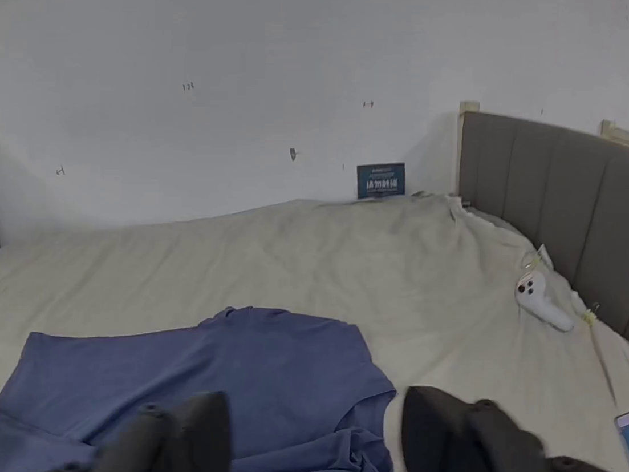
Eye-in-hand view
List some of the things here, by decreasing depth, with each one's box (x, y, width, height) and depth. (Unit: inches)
- dark blue box: [357, 163, 48, 36]; 45.7 in
- white VR controller: [515, 270, 59, 62]; 19.2 in

